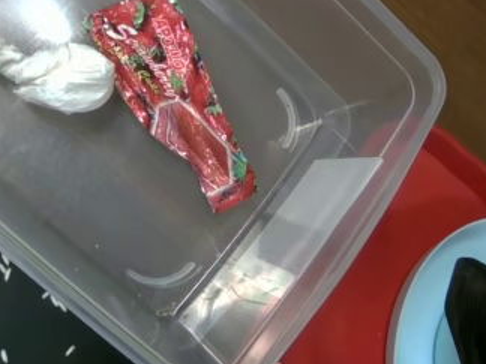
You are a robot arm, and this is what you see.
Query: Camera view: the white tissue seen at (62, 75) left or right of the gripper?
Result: It's left for the white tissue seen at (62, 75).
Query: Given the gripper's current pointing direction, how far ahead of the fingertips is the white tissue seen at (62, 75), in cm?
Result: 15.7 cm in the pointing direction.
